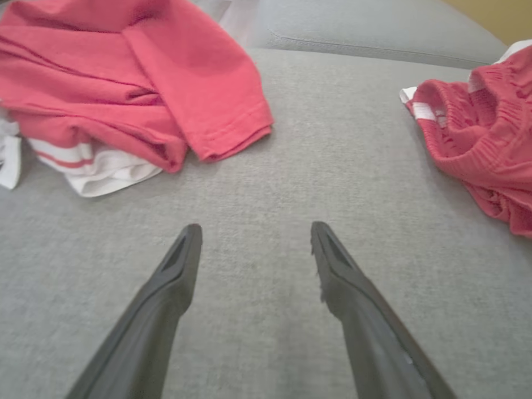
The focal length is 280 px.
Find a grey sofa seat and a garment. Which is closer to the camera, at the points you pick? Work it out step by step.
Grey sofa seat: at (399, 26), depth ≈ 52.9 cm
Garment: at (513, 125), depth ≈ 15.3 cm
Comparison: 15.3 < 52.9
Answer: garment
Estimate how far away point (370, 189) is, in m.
0.177
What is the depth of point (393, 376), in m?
0.056
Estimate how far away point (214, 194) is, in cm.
17.2
